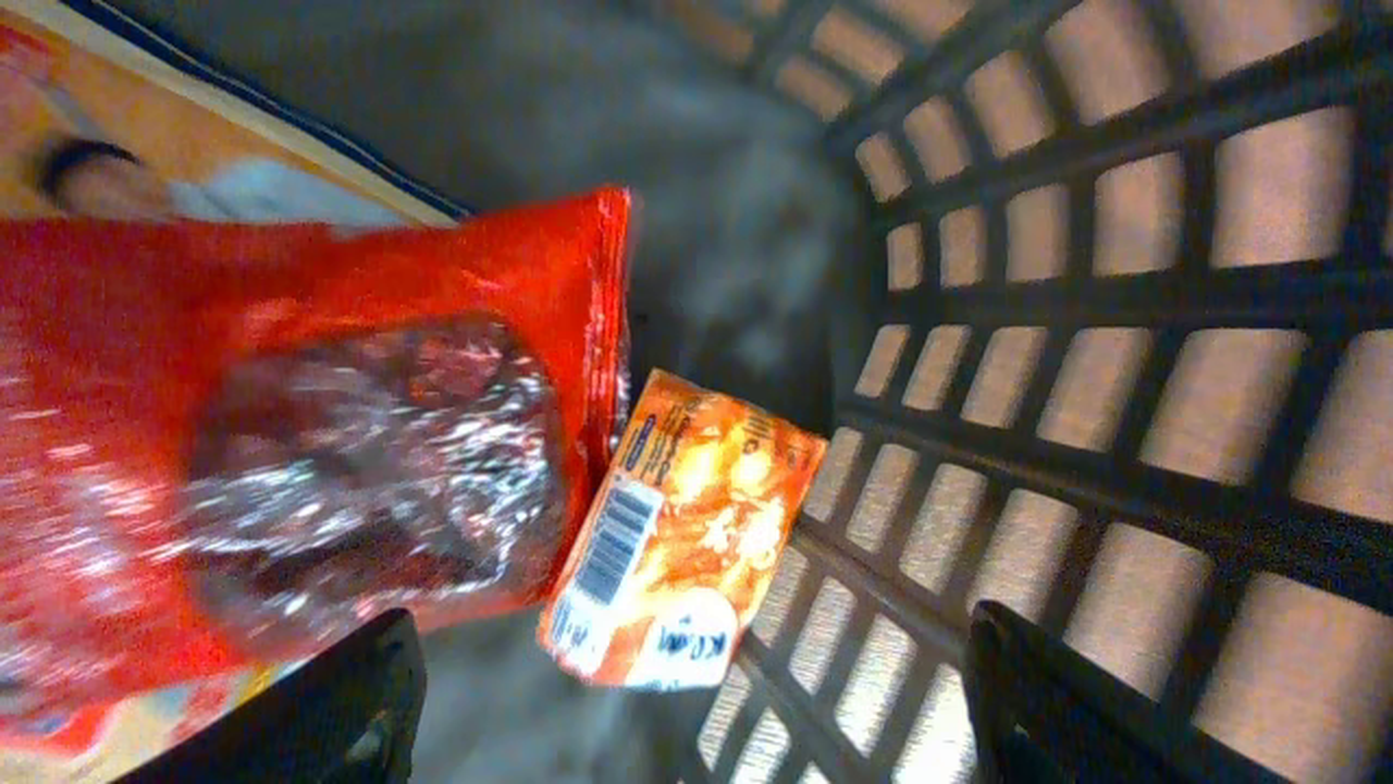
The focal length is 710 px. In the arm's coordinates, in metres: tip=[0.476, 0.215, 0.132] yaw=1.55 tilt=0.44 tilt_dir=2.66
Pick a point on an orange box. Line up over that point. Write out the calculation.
Orange box: at (699, 499)
Spot straight below the gripper: (634, 523)
Gap right in the picture ≈ 0.015 m
Gap up in the picture ≈ 0.004 m
Picture right, in the arm's axes = (cos(yaw), sin(yaw)) = (cos(1.55), sin(1.55)) = (0.021, 1.000)
Picture up, in the arm's axes = (-sin(yaw), cos(yaw)) = (-1.000, 0.021)
Move = gap right × picture right + gap up × picture up = 0.015 × (0.021, 1.000) + 0.004 × (-1.000, 0.021) = (-0.004, 0.015) m
New position = tip + move = (0.476, 0.215) + (-0.004, 0.015) = (0.472, 0.230) m
Distance to move = √((-0.004)² + 0.015²) = 0.016 m
Already lined up (within 0.02 m)? 0.016 < 0.02, so yes
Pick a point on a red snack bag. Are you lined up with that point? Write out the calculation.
Red snack bag: at (312, 406)
Spot straight below the gripper: (634, 523)
Gap right in the picture ≈ -0.066 m
Gap up in the picture ≈ 0.028 m
Picture right, in the arm's axes = (cos(yaw), sin(yaw)) = (cos(1.55), sin(1.55)) = (0.021, 1.000)
Picture up, in the arm's axes = (-sin(yaw), cos(yaw)) = (-1.000, 0.021)
Move = gap right × picture right + gap up × picture up = -0.066 × (0.021, 1.000) + 0.028 × (-1.000, 0.021) = (-0.029, -0.065) m
New position = tip + move = (0.476, 0.215) + (-0.029, -0.065) = (0.447, 0.150) m
Distance to move = √((-0.029)² + (-0.065)²) = 0.071 m
Lined up (within 0.02 m)? 0.071 ≥ 0.02, so no
